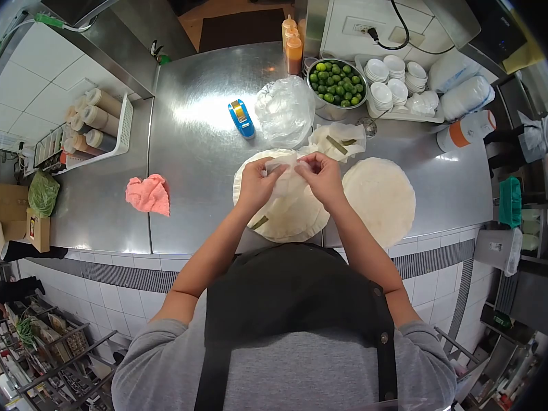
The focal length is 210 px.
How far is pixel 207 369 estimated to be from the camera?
0.156 metres

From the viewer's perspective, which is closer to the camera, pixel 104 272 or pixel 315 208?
pixel 315 208

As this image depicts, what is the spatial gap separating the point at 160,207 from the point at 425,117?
93.2 cm

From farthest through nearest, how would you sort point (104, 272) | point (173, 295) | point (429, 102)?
point (104, 272) > point (429, 102) > point (173, 295)

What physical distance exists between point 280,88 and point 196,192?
0.418 metres

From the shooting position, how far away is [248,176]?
39.5cm

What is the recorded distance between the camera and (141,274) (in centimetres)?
153.9

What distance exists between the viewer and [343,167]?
1.940ft

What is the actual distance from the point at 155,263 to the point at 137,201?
3.881 feet

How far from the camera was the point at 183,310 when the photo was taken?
29.0 centimetres

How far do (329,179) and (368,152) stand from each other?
313 mm

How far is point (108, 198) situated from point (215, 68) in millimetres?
632

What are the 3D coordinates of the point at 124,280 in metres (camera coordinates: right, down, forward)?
(-1.414, 0.722, 1.546)

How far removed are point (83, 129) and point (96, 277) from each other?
1.985 m

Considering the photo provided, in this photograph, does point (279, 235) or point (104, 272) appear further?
point (104, 272)

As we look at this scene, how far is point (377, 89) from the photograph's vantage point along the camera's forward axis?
51.2cm

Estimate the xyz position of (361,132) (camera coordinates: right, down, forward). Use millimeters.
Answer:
(271, -223, 583)

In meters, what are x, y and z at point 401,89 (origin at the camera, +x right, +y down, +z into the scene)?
(0.416, -0.368, 0.510)

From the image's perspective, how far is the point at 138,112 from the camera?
0.627 metres

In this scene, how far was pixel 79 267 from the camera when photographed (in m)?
1.548

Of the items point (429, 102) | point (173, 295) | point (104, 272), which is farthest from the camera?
point (104, 272)

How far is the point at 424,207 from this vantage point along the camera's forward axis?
0.582 metres
